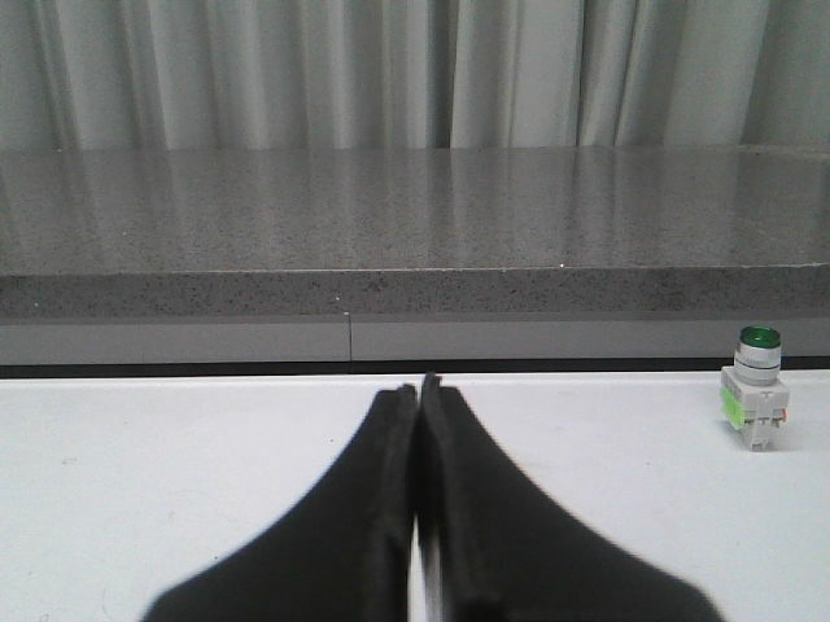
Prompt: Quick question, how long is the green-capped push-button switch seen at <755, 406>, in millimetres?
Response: 84 mm

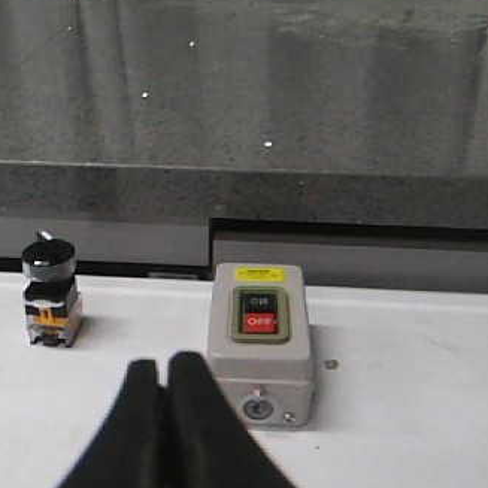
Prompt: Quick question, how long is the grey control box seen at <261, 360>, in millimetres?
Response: 104 mm

